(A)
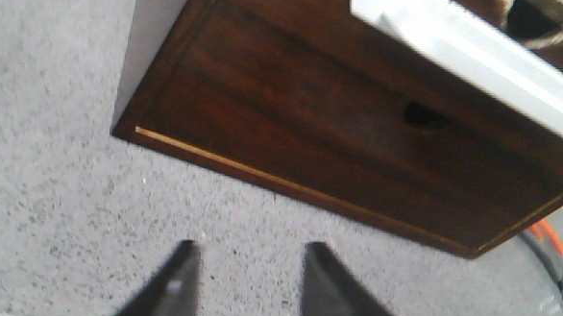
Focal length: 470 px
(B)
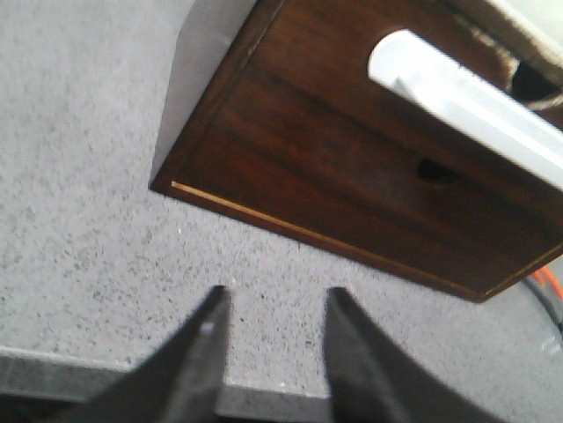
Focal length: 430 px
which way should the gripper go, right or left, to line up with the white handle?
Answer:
right
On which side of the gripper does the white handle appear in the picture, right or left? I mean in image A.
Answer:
right
